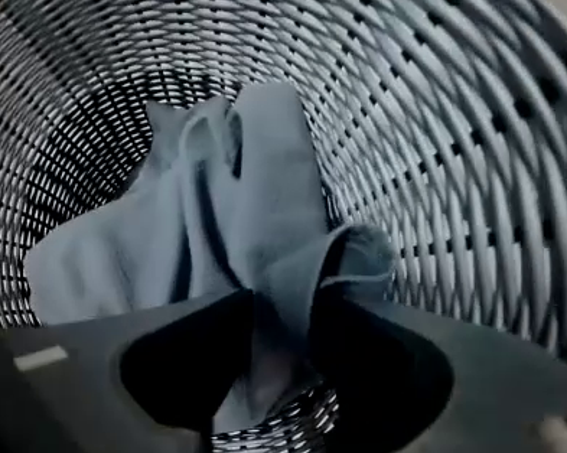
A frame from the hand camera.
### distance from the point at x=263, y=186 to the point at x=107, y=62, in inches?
The distance is about 8.2 in.

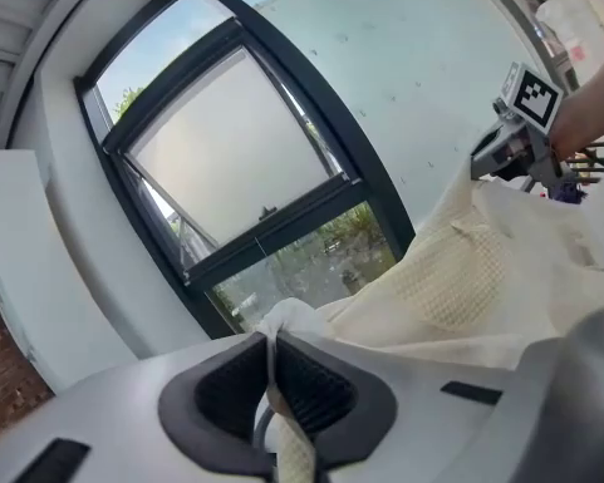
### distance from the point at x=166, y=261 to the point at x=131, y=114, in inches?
The distance is about 27.8 in.

